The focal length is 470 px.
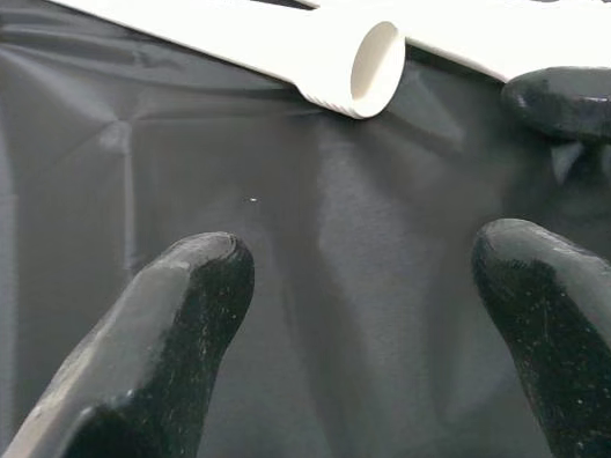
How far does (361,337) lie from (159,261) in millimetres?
87

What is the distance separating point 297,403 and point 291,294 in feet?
0.121

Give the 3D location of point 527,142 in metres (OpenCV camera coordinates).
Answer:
(0.089, -0.035, 0.183)

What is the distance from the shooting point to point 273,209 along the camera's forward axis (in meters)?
0.194

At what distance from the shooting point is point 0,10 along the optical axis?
1.243 ft

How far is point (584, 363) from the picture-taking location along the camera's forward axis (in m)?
0.063

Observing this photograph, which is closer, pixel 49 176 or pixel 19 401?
pixel 19 401

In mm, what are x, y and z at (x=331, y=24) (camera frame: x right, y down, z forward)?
(11, -86, 193)

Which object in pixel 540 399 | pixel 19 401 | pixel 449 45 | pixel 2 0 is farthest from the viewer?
pixel 2 0

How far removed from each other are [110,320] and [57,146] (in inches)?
8.58

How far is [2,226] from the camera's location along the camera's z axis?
0.718ft

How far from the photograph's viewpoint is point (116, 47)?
0.301 m

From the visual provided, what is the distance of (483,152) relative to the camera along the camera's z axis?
18.7 cm

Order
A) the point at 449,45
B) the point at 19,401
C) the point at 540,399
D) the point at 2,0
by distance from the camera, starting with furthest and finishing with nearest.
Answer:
the point at 2,0, the point at 449,45, the point at 19,401, the point at 540,399

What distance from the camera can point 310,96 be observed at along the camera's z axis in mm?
214

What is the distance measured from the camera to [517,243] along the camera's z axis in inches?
3.29

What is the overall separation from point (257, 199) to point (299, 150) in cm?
3.0

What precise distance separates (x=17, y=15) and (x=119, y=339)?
15.87 inches

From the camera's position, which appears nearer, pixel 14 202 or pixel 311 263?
pixel 311 263

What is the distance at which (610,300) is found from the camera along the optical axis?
0.063 metres

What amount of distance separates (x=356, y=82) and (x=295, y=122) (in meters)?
0.034

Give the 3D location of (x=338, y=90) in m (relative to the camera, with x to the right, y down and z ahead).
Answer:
(0.015, -0.060, 0.201)

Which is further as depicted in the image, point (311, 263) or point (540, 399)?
point (311, 263)
